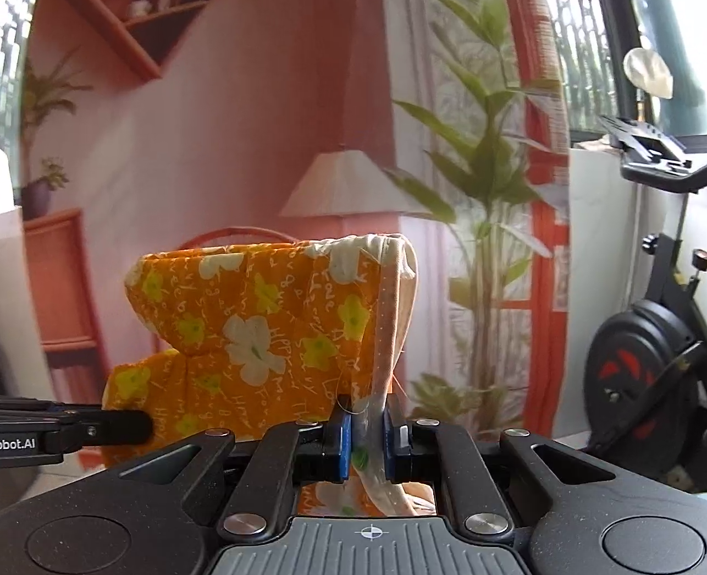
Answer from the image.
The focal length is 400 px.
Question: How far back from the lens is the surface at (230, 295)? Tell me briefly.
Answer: 0.169 metres.

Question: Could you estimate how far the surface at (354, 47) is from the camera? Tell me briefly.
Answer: Roughly 0.730 metres.

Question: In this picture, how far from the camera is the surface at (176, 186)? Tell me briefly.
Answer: Looks like 0.758 metres.

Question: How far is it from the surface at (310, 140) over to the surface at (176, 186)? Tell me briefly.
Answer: It's about 0.283 metres.

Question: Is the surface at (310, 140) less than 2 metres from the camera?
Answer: yep

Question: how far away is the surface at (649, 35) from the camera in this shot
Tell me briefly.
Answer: 1.078 metres, roughly.

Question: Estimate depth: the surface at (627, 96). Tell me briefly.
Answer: About 1.197 metres.

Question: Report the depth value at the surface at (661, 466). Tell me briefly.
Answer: That's 0.776 metres.

